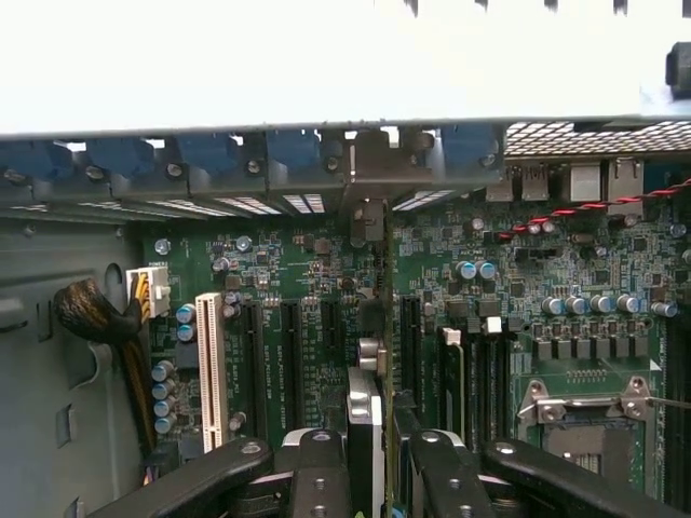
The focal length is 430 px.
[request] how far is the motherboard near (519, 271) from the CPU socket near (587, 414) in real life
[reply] about 8.6 cm
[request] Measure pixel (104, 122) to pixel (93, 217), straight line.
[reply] about 12.0 cm
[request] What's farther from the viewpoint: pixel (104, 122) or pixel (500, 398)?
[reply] pixel (500, 398)
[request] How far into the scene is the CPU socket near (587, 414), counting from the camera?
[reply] about 22.6 cm
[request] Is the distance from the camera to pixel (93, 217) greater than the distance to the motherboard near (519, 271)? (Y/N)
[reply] N
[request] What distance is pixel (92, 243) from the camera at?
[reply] about 18.4 cm
